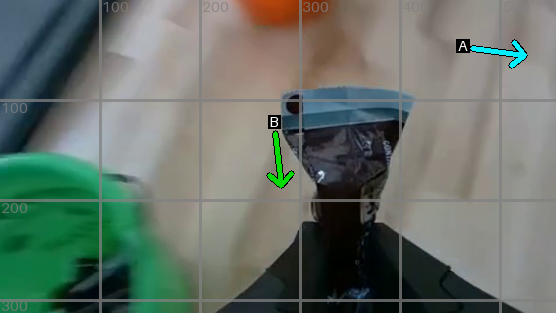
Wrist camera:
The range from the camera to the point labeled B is 33.5 cm.
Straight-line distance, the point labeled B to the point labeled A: 26.4 cm.
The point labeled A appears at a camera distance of 34.7 cm.
